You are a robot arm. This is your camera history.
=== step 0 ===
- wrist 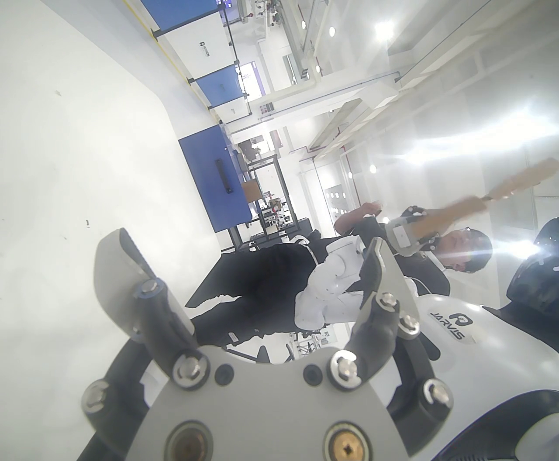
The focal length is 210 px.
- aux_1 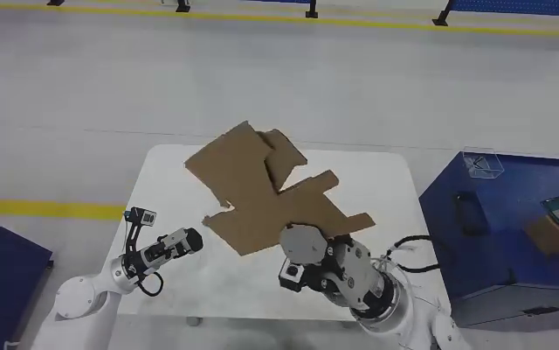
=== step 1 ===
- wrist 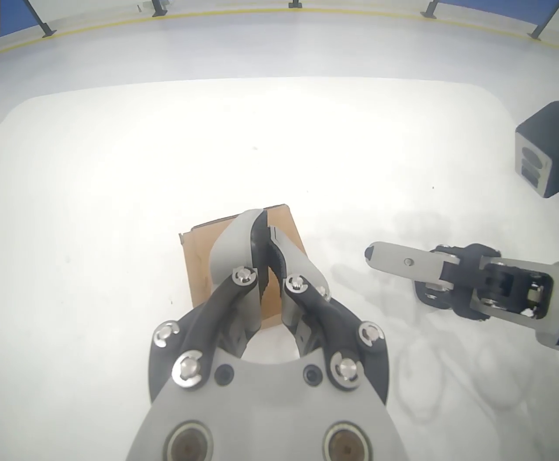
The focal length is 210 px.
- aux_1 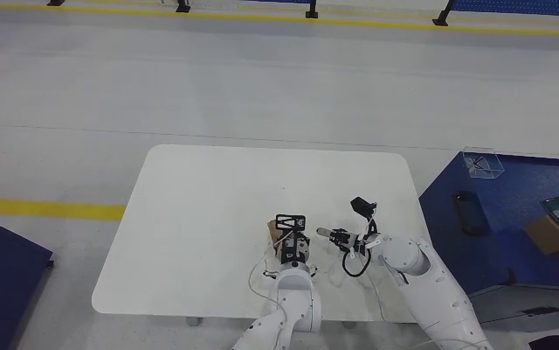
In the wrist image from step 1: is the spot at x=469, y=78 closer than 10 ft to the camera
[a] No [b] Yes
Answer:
[b]
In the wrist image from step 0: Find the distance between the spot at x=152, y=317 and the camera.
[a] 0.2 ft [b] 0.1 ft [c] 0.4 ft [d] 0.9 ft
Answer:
[a]
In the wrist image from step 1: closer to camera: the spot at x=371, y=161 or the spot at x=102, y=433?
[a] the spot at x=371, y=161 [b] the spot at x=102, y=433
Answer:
[b]
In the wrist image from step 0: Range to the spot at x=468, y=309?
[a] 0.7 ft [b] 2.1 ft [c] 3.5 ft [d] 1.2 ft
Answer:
[d]
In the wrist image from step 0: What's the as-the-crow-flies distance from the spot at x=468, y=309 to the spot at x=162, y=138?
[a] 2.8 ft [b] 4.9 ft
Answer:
[a]
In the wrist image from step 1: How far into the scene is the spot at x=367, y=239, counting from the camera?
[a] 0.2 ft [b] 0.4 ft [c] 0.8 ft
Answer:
[c]
